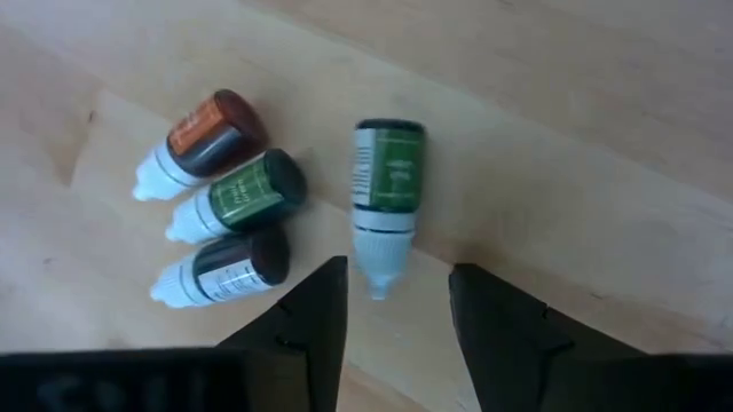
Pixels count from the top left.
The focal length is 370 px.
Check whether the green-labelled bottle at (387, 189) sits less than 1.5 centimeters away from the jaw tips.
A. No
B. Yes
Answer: A. No
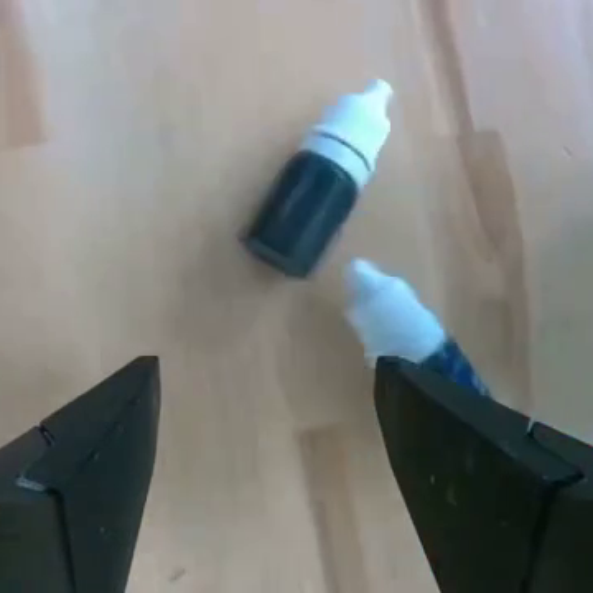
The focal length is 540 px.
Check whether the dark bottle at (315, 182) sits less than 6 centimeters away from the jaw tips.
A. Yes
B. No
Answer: A. Yes
